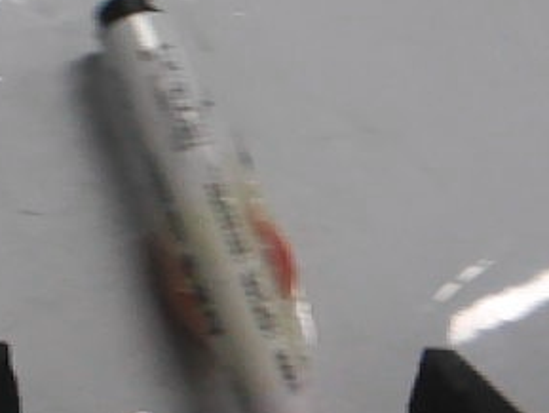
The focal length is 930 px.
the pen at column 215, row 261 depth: 0.205 metres
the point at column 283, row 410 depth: 0.204 metres
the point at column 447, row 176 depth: 0.251 metres
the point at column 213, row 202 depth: 0.207 metres
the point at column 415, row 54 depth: 0.256 metres
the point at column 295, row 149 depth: 0.236 metres
